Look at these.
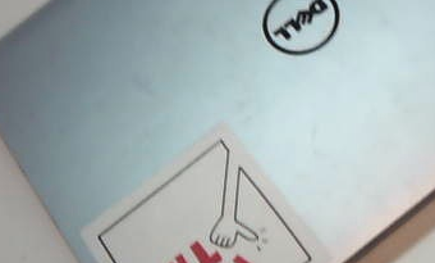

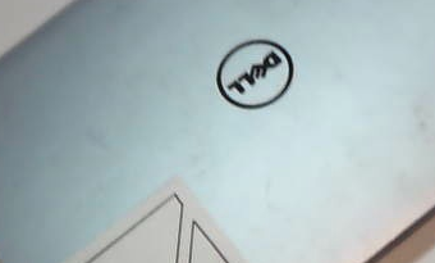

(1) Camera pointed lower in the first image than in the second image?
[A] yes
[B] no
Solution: [A]
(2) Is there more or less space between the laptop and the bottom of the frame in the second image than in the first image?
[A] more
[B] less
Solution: [B]
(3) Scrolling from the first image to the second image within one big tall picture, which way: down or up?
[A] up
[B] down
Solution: [A]
